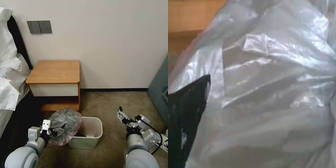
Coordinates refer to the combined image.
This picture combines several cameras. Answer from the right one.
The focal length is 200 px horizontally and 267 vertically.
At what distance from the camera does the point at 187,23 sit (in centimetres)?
46.7

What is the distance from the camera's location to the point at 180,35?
0.47m

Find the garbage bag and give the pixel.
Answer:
(290, 110)

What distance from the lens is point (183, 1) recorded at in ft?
1.61

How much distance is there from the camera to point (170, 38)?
47.0 centimetres
